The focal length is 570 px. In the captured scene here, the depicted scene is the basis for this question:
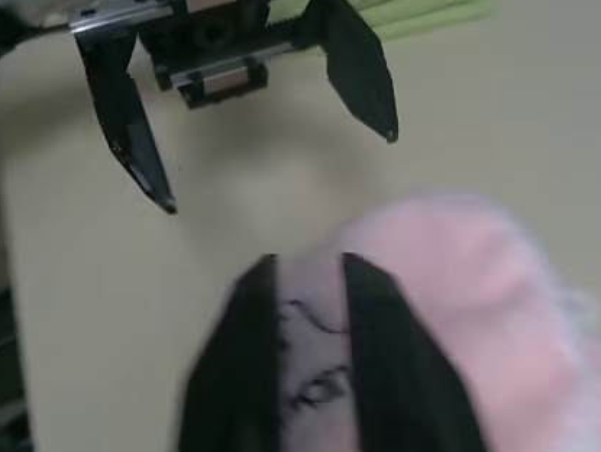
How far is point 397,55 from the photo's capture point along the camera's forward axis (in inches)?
15.58

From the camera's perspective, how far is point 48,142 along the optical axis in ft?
1.266

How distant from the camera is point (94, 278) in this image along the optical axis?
0.299 meters

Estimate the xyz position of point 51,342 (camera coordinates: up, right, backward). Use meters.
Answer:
(-0.058, -0.123, -0.272)

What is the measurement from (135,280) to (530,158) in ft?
0.732

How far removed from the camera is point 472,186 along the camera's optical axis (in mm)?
310

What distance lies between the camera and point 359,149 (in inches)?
13.21

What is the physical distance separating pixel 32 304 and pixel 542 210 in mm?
267

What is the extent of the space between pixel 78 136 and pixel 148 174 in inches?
7.84

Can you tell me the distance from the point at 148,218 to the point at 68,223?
4.9 centimetres

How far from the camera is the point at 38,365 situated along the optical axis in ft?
0.863

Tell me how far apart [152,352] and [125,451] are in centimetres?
4.7

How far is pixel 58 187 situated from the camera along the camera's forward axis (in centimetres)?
35.2

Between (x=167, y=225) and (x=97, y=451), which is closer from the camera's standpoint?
(x=97, y=451)

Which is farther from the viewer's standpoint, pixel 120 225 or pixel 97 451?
pixel 120 225

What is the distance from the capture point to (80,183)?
0.354m

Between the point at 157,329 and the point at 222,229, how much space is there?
0.068m

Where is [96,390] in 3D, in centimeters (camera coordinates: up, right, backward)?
(-7.5, -9.3, -25.3)

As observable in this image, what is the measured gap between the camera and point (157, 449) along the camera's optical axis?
233 mm

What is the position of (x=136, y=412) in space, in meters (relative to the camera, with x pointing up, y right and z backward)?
(-0.082, -0.072, -0.244)
